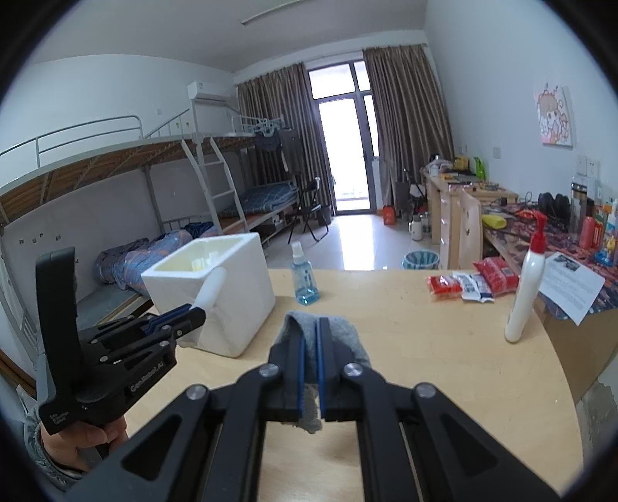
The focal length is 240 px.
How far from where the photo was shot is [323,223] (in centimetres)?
339.5

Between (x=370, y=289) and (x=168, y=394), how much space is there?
0.433 metres

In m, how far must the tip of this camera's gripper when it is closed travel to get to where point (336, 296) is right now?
0.361

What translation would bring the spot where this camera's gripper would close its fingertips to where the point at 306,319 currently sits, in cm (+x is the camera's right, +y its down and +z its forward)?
(-0.3, -0.7, -1.0)

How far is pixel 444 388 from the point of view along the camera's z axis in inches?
9.33

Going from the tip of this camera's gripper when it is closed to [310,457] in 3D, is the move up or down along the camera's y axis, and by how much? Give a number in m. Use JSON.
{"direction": "down", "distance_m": 0.176}

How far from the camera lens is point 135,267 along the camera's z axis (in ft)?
4.119

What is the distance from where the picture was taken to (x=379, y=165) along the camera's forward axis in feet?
10.900

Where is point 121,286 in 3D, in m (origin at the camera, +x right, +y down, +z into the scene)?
(-1.456, 0.179, 1.398)

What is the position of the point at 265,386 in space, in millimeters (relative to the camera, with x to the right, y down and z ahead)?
(-15, 41, 71)

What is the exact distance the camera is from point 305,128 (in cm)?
329.1

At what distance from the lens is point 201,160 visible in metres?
1.774

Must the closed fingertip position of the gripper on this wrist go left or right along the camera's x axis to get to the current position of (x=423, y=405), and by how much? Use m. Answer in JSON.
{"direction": "right", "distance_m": 0.034}

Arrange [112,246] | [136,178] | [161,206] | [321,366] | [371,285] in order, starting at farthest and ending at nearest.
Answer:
[161,206] > [136,178] > [112,246] > [371,285] > [321,366]

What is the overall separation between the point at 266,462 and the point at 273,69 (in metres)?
4.481

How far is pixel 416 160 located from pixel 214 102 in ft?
10.621

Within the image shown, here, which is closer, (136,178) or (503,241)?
(503,241)

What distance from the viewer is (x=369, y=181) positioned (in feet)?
11.561

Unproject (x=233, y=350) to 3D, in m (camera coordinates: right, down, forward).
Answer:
(-0.122, 0.140, 0.352)

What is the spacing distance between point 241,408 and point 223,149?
358.5 centimetres

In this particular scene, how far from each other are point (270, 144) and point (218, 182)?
111.0 centimetres

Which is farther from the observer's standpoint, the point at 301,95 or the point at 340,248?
the point at 301,95

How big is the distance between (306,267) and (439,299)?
26.7 cm

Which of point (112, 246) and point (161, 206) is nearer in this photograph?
point (112, 246)

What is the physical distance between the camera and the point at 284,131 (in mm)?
3020

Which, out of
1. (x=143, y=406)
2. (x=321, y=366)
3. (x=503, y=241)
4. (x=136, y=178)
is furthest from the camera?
(x=136, y=178)

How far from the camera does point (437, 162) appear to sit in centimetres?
230.7
